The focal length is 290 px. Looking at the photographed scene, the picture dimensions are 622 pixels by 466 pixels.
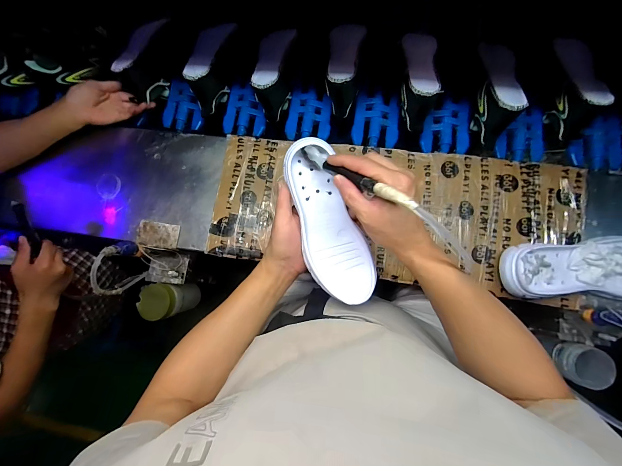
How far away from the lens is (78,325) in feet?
2.161

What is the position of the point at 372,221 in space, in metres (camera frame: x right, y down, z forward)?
(0.068, -0.013, 0.320)

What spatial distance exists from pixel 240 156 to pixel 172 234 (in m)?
0.203

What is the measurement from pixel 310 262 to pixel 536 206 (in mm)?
425

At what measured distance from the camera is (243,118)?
62.5 centimetres

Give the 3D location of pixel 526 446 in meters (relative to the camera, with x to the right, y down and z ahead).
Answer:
(0.146, 0.145, 0.195)

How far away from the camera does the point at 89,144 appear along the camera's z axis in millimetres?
610

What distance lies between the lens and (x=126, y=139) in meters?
0.619

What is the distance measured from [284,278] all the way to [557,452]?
0.307m

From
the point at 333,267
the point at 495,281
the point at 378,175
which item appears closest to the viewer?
the point at 378,175

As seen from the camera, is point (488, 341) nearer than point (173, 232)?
Yes

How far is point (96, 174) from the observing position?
0.606m

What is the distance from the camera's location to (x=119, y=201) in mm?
599

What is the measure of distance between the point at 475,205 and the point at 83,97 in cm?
76.7

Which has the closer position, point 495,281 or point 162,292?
point 495,281

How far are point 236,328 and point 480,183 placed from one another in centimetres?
48.4

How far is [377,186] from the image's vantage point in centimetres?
30.1

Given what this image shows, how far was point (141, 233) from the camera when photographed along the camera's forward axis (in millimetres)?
573

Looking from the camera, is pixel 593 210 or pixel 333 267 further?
pixel 593 210

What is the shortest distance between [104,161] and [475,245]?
0.758m

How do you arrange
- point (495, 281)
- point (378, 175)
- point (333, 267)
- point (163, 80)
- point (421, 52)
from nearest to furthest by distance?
point (378, 175) → point (333, 267) → point (495, 281) → point (421, 52) → point (163, 80)

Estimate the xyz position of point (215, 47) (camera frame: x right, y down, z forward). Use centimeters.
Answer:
(-19.4, -37.6, 58.4)

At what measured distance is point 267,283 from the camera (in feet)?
1.319
